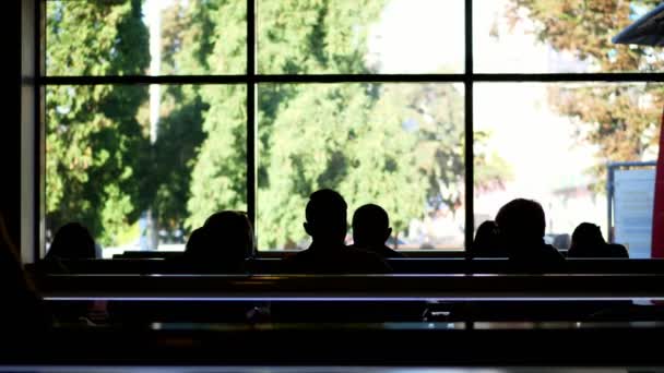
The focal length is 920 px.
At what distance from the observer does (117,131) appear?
7.04m

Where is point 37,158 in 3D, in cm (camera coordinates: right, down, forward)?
(-228, -22, 713)

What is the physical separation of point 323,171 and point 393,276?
472 centimetres

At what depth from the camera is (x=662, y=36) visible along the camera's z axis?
664 cm

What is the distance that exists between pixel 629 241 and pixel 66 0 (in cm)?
473

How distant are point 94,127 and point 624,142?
4.01 m

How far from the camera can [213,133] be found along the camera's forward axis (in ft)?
23.1

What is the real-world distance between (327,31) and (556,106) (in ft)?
5.98

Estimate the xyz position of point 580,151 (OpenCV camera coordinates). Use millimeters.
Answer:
(1867, -267, 6914)

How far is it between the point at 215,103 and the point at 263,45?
572mm

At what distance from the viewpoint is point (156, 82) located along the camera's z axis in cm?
698

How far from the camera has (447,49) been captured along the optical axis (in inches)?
274

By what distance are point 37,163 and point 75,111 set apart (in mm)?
502

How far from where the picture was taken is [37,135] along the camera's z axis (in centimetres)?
712

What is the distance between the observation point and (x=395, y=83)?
273 inches

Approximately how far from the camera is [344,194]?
6.98m

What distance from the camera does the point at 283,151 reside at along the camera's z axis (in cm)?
700

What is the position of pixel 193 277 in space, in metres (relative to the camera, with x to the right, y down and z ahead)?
(-0.34, 0.22, 2.26)
